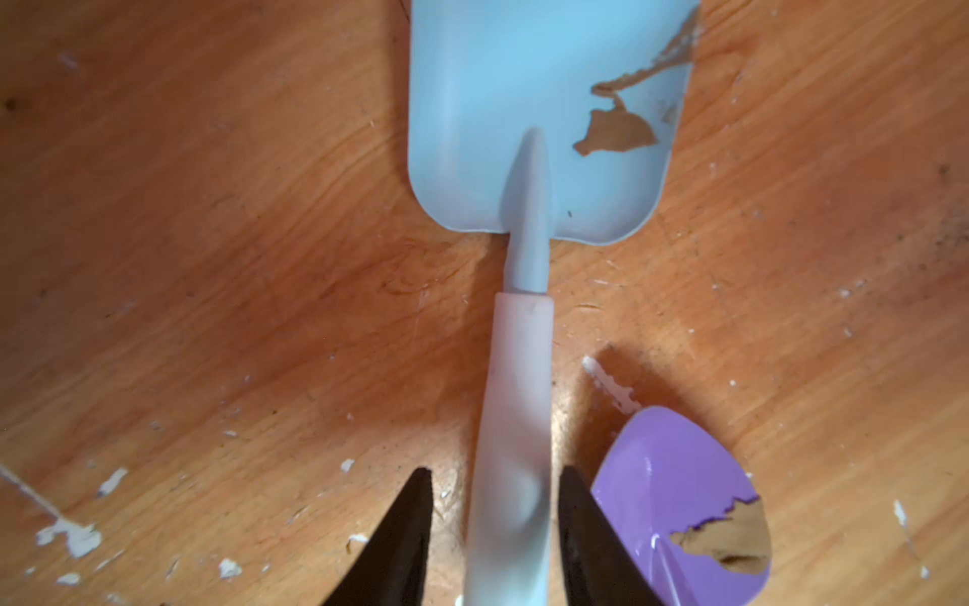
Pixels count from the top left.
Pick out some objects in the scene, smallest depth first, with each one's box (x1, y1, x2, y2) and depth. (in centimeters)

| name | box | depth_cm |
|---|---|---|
| light blue spatula | [408, 0, 697, 606] | 9.4 |
| purple plastic scoop | [592, 407, 770, 606] | 10.7 |

